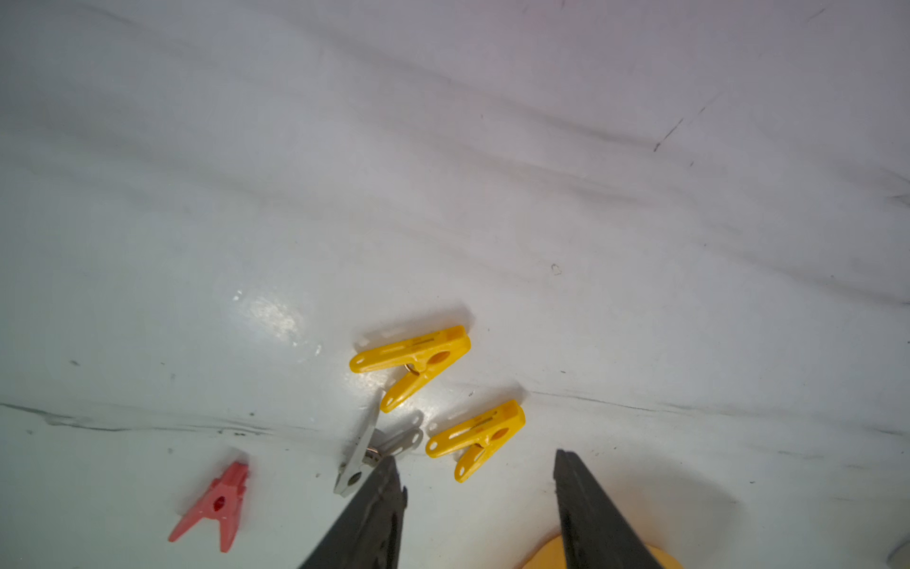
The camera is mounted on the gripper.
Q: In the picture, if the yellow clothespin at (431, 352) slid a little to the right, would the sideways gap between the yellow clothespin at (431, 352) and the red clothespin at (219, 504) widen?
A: yes
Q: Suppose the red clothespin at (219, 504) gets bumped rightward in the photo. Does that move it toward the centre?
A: yes
